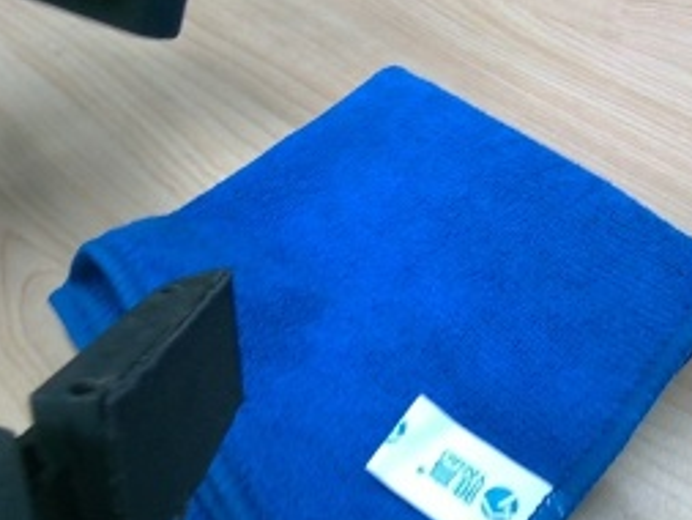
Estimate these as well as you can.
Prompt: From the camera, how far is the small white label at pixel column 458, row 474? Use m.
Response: Roughly 0.128 m.

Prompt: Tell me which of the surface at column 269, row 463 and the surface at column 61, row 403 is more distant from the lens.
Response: The surface at column 269, row 463 is deeper.

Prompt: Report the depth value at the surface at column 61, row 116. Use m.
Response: I'd say 0.295 m.

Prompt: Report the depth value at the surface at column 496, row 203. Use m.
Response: That's 0.173 m.

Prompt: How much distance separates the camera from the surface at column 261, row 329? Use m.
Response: Somewhere near 0.172 m.

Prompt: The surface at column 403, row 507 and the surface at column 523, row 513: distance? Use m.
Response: About 0.026 m apart.

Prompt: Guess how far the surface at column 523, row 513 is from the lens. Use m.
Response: Maybe 0.120 m.

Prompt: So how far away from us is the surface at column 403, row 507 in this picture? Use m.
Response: It's 0.127 m away.

